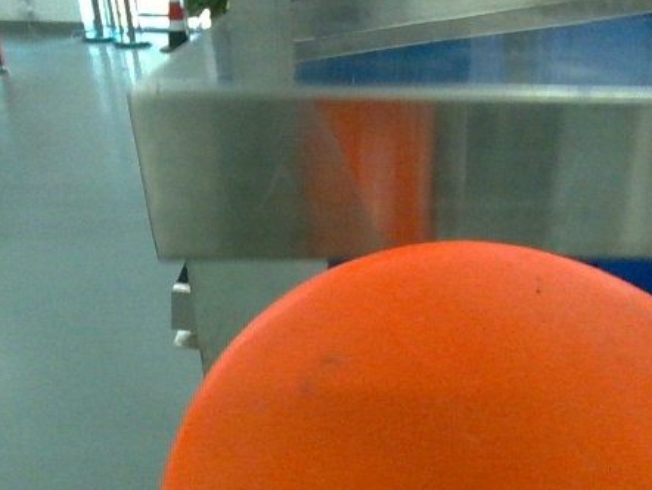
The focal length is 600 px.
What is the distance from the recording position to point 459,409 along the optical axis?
0.063 meters

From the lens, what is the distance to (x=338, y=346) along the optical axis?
0.069 m

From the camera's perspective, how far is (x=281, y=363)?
0.069m

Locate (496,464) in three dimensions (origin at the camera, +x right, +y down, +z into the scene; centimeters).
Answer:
(1.8, 2.3, 5.9)

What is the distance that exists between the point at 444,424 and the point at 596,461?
1.6cm

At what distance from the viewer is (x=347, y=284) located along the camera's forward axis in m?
0.077

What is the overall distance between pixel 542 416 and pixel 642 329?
0.063 ft

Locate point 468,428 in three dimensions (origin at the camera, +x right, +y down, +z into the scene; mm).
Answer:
(15, 20, 62)

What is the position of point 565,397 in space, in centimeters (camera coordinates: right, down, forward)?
(2.6, 1.7, 6.3)

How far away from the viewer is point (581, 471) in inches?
2.29

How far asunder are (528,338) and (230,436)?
1.41 inches

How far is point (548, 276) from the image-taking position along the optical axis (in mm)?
76

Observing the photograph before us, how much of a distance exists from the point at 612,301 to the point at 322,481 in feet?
0.140

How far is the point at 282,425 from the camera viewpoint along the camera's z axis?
6.4 centimetres

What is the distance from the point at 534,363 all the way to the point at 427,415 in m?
0.014

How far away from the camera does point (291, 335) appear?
7.2 cm

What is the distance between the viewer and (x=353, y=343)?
0.227 ft
